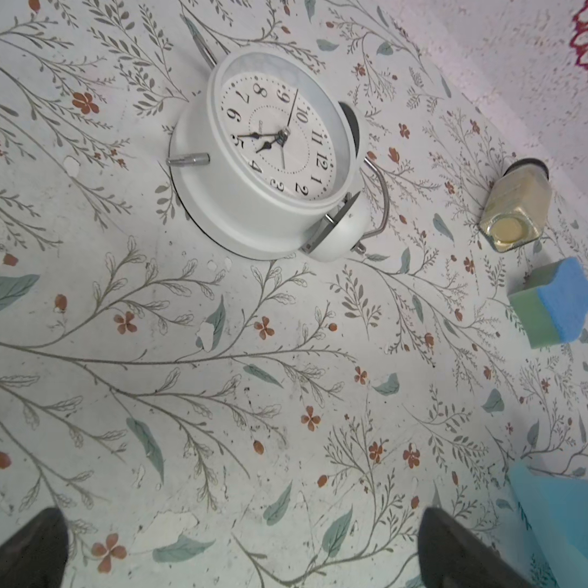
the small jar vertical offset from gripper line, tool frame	23 mm up
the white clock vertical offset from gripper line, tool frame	75 mm up
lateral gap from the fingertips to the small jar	273 mm right
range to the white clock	215 mm
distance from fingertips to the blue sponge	422 mm
